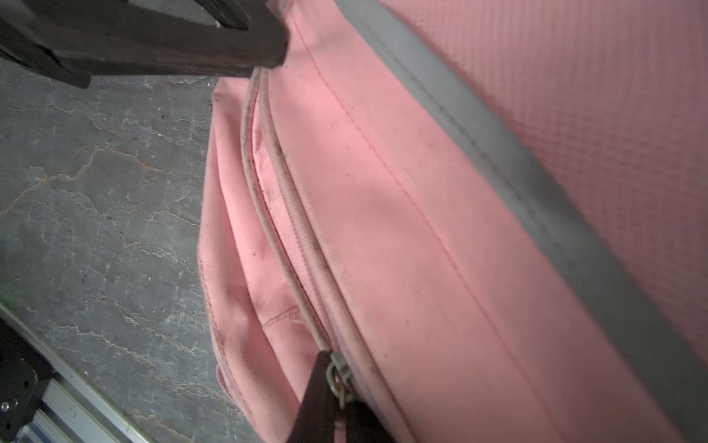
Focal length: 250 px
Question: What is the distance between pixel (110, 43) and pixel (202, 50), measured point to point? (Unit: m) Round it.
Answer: Roughly 0.02 m.

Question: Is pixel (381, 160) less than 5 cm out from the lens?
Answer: No

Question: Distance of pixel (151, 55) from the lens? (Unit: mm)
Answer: It's about 76 mm away.

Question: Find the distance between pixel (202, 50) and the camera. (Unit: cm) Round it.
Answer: Roughly 8 cm.

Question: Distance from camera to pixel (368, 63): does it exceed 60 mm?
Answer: Yes

